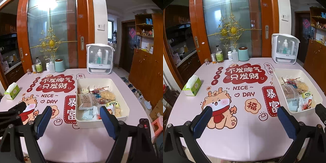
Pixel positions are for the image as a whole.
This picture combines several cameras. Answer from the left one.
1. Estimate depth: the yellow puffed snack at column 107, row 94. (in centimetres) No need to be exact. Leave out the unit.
41
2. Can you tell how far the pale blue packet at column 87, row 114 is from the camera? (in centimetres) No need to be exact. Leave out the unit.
34
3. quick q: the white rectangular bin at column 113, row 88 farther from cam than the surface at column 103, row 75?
Nope.
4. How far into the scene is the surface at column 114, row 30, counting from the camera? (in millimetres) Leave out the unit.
2612
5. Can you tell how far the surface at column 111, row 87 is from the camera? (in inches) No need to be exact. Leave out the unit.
20
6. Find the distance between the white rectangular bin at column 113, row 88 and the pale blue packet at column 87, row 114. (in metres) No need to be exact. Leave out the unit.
0.25
